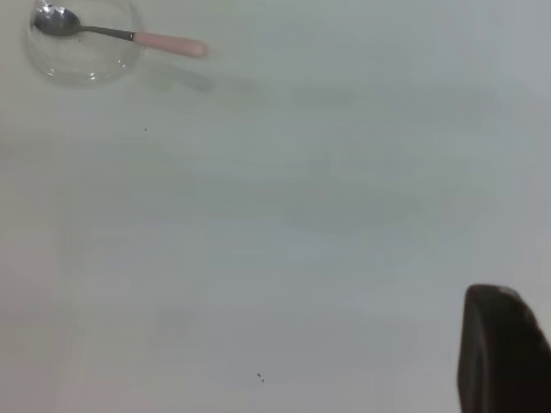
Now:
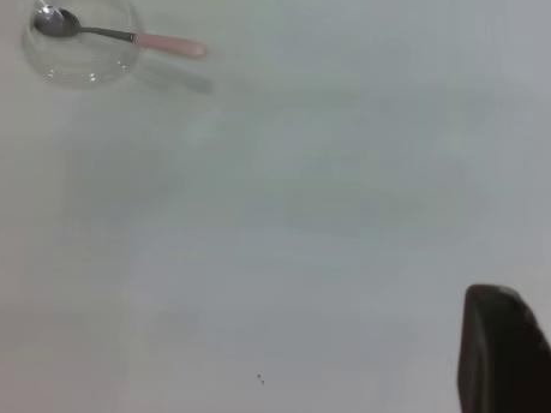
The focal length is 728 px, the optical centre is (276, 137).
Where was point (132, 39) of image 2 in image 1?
[132, 37]
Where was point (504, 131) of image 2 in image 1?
[505, 131]
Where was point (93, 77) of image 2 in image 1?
[93, 76]
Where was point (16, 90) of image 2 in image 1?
[16, 89]
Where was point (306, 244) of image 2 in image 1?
[307, 243]
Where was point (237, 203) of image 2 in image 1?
[237, 203]
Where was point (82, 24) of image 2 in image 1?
[82, 23]
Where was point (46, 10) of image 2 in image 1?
[46, 9]
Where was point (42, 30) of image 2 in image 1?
[42, 29]
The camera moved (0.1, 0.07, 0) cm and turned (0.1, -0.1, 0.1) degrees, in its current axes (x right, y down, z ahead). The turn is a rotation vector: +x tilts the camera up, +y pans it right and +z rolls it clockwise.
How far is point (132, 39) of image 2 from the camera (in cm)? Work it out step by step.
In image 1: (132, 37)
Lens distortion: small
Without the rotation = (132, 37) rotated by (-0.1, 0.1, -0.1) degrees = (133, 39)
Disparity in x = 133 - 132 = 1 px, too small to triangulate
Depth ≈ 55.4 cm
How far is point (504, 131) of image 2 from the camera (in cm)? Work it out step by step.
In image 1: (505, 131)
Lens distortion: small
Without the rotation = (505, 131) rotated by (-0.1, 0.1, -0.1) degrees = (506, 132)
Disparity in x = 506 - 504 = 2 px, too small to triangulate
Depth ≈ 53.4 cm
